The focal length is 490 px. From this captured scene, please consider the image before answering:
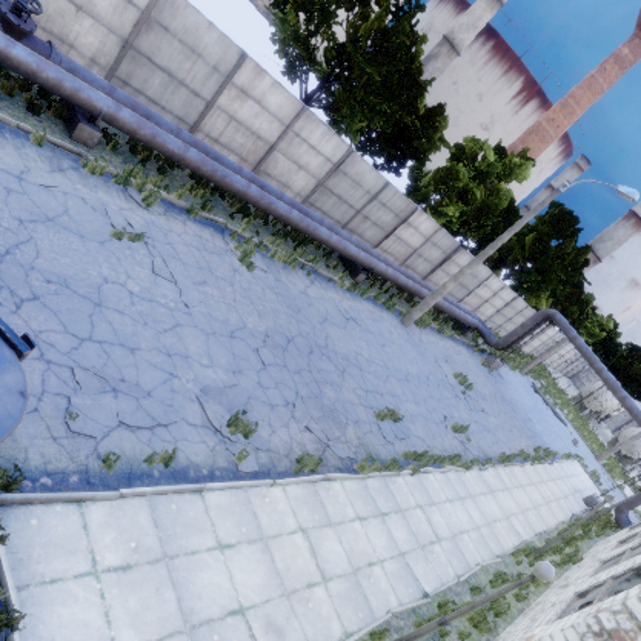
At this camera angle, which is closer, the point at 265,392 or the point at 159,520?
the point at 159,520

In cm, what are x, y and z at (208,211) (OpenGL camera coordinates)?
(-342, 323, -1589)

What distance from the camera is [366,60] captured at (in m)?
19.9

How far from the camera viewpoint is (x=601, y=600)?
9.57 meters

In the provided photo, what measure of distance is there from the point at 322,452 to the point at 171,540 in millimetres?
4066

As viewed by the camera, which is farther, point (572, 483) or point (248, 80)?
point (572, 483)

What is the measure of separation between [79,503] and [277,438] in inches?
183

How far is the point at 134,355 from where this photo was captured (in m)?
9.18

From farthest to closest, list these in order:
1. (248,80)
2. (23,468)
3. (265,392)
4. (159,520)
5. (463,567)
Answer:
(248,80)
(463,567)
(265,392)
(159,520)
(23,468)

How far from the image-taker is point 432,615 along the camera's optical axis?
9.90 m

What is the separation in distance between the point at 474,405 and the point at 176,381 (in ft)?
57.2

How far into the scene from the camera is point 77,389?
305 inches

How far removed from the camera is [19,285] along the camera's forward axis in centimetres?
847

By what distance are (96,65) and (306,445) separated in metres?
12.1

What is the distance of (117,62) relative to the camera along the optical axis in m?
15.2

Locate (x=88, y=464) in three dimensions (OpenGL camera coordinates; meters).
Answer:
(-3.30, -2.09, -6.92)

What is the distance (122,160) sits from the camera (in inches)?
562

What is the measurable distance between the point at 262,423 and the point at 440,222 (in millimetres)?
22062

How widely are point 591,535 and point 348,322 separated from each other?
1622cm

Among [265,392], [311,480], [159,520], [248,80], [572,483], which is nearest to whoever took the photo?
[159,520]

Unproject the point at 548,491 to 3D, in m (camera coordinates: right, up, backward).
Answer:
(11.16, -8.40, -22.74)

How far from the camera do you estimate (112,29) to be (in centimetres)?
1462

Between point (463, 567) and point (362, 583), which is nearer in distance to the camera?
point (362, 583)
